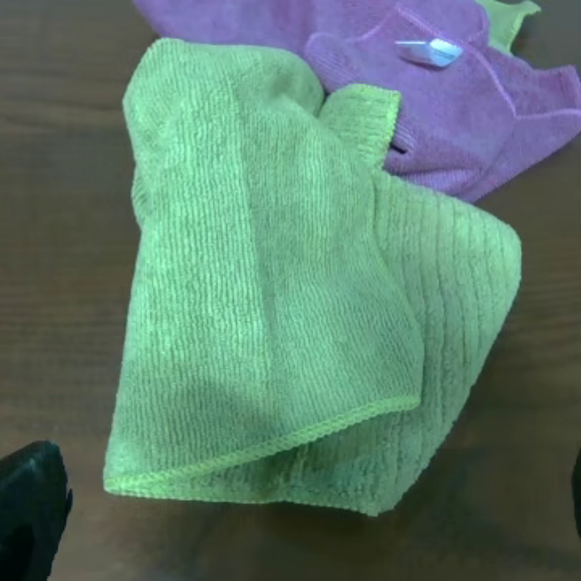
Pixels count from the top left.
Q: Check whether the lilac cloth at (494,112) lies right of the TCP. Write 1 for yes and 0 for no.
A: 1
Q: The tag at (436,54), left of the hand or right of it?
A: Right
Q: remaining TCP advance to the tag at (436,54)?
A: 24 centimeters
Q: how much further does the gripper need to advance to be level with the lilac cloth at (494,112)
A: 23 centimeters
